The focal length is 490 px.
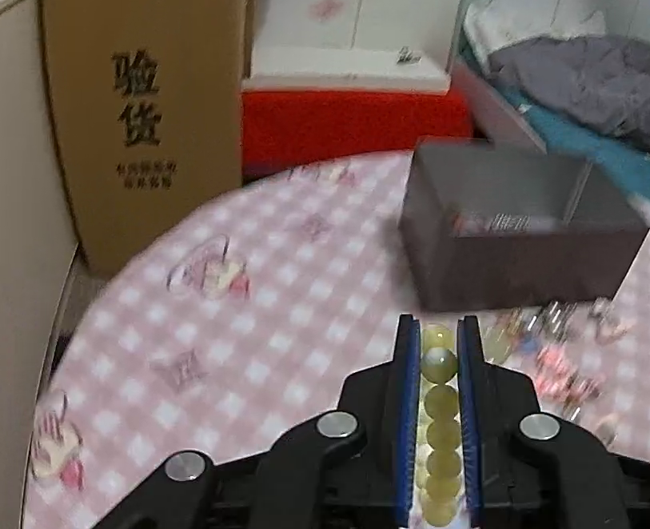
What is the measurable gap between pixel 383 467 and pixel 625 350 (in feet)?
0.863

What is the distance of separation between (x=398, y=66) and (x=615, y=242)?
4.645 ft

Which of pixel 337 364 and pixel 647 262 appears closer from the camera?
pixel 337 364

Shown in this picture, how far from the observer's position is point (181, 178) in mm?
1132

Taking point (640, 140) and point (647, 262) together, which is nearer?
point (647, 262)

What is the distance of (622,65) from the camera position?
1306mm

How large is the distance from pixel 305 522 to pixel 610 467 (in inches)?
1.85

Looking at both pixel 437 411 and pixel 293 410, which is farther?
pixel 293 410

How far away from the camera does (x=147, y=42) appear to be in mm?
899

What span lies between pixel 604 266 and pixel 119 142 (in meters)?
1.041

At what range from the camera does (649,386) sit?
0.247 m

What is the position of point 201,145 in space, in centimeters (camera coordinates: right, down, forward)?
(-29.2, -26.2, 108.9)

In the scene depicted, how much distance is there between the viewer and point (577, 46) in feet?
4.591

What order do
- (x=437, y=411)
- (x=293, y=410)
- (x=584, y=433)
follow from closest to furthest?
(x=584, y=433) → (x=437, y=411) → (x=293, y=410)

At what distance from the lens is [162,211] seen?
3.862 feet

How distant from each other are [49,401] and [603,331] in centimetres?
33.1

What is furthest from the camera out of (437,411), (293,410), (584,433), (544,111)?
(544,111)

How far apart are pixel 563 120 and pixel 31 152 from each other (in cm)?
135.5

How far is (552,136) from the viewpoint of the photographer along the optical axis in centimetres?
115.9

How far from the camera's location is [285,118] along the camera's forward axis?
1.426 meters

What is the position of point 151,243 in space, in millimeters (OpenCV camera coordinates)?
(-453, -43, 1228)

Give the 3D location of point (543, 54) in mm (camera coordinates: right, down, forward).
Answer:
(675, -666, 1355)

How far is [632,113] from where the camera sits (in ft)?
3.595
